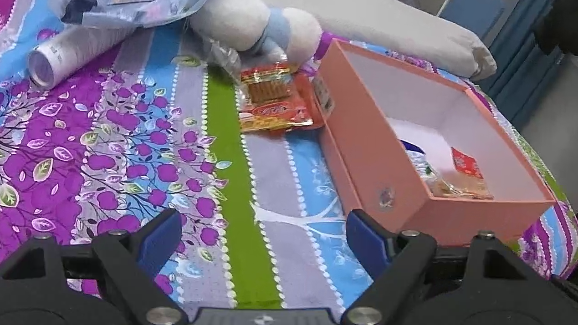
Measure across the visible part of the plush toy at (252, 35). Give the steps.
Actual size ~ 9.8 cm
Opposite edges: (243, 58), (265, 4)
Size in the image = sqrt((265 - 243)**2 + (58 - 4)**2) = 58 px
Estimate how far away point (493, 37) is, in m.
2.13
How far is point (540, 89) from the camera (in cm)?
184.6
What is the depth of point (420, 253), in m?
0.08
